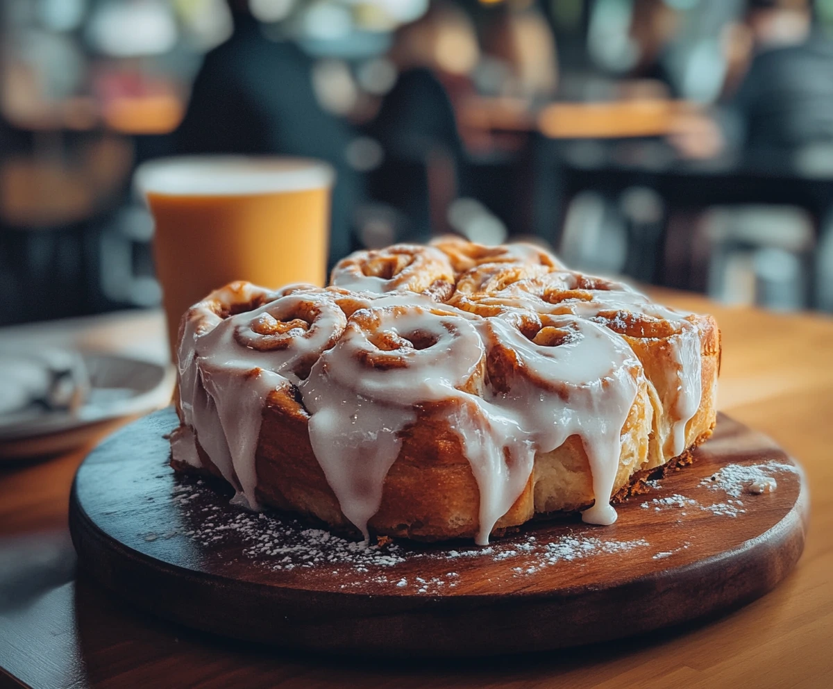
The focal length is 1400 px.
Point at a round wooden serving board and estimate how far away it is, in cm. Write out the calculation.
Location: (440, 583)
Edge pixels: (80, 558), (800, 553)
Size in pixels = sqrt((800 - 80)^2 + (558 - 553)^2) = 720 px
Physical size ≈ 27.6 cm
Depth = focal length * physical size / size in pixels = 1400 * 27.6 / 720 = 53.7 cm
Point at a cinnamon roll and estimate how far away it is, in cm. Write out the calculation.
Location: (442, 389)
Edge pixels: (180, 398), (713, 381)
Size in pixels = sqrt((713 - 180)^2 + (398 - 381)^2) = 533 px
Physical size ≈ 21.7 cm
Depth = focal length * physical size / size in pixels = 1400 * 21.7 / 533 = 57.0 cm
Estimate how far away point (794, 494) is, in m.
0.59
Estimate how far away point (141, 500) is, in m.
0.60
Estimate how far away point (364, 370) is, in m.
0.55
